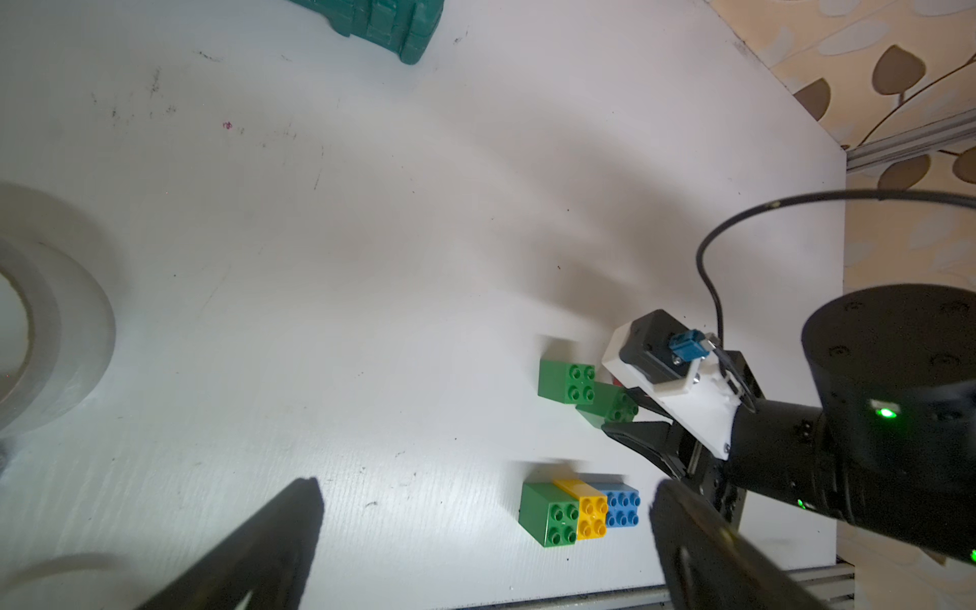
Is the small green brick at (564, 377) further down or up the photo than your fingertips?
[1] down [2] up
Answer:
[2]
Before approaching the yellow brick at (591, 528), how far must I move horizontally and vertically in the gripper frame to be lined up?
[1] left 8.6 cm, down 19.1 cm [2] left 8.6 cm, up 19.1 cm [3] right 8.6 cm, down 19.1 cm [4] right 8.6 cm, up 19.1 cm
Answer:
[3]
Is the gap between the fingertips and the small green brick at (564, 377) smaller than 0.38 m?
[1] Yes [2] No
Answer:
[1]
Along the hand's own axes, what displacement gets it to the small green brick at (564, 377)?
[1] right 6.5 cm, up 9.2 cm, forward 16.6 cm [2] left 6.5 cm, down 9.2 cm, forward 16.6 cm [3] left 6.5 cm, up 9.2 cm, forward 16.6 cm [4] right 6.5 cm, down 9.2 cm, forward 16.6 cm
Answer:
[4]
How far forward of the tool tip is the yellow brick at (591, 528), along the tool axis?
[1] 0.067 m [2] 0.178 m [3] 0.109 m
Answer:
[3]
